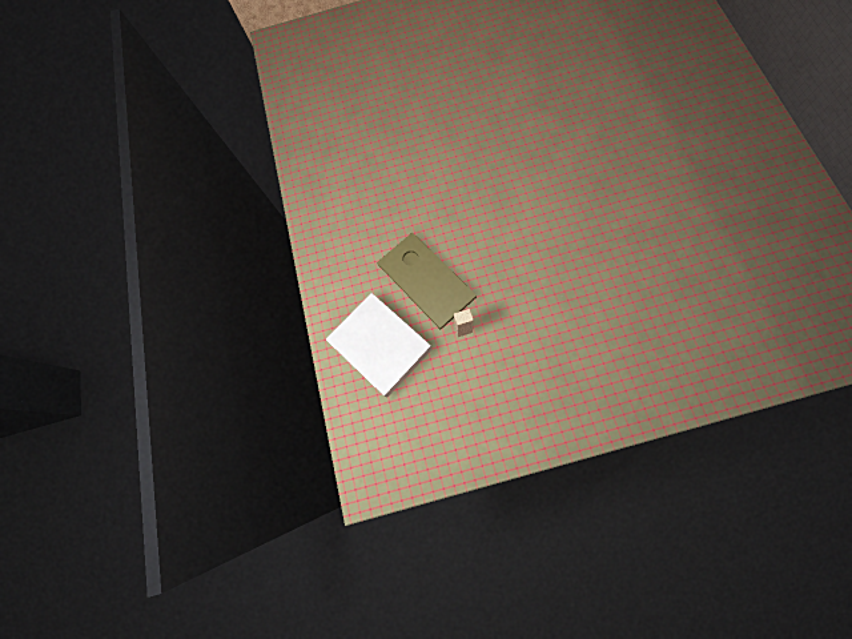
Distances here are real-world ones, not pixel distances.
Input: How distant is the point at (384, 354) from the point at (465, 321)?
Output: ~153 millimetres.
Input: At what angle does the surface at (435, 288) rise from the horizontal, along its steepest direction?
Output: ~0°.
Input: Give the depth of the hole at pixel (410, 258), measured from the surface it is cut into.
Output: ~7 millimetres.
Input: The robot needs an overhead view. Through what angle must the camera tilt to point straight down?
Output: ~17°.
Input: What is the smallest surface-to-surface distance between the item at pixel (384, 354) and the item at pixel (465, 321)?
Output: ~51 millimetres.
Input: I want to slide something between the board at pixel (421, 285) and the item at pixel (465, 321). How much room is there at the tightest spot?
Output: ~13 millimetres.
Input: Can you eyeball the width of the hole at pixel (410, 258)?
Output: ~30 millimetres.
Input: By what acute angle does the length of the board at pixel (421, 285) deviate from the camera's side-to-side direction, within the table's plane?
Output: ~48°.
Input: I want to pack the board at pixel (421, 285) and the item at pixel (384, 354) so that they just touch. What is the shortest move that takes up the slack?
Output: ~36 millimetres.
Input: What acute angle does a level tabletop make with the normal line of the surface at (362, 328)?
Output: ~90°.
